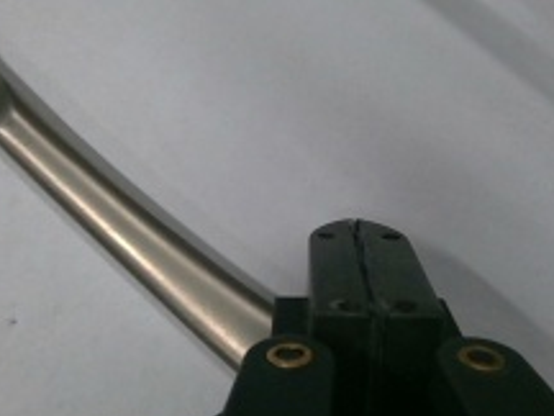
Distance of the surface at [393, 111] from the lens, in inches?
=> approx. 4.7 in
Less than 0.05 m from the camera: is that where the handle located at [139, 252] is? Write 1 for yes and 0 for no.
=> 0
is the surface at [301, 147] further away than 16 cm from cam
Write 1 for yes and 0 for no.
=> 0
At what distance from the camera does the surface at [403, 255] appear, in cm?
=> approx. 8.6 cm
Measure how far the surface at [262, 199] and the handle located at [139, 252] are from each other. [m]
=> approx. 0.028 m
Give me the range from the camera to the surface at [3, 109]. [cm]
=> approx. 12.5 cm
